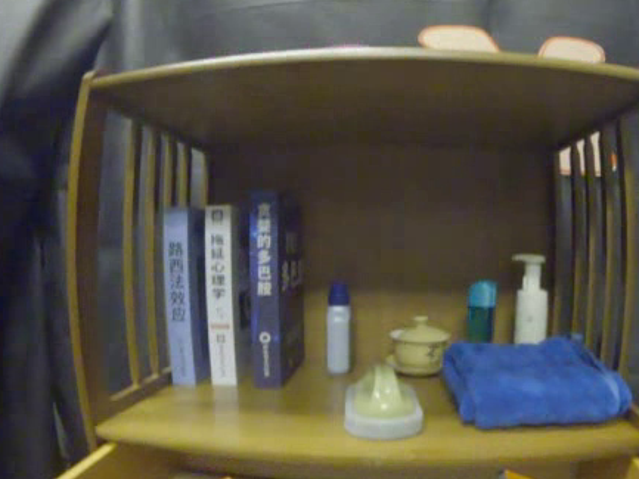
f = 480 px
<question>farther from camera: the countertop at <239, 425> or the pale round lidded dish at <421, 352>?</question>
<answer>The pale round lidded dish.</answer>
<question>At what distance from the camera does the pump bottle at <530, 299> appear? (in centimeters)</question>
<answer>59.9 centimeters.</answer>
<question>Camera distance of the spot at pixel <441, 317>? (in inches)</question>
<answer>27.4 inches.</answer>
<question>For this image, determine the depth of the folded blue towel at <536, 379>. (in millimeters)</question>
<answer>413 millimeters.</answer>
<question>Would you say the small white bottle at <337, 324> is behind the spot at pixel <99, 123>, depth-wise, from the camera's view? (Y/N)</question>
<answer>Y.</answer>
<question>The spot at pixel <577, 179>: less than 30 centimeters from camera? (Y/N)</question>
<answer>N.</answer>
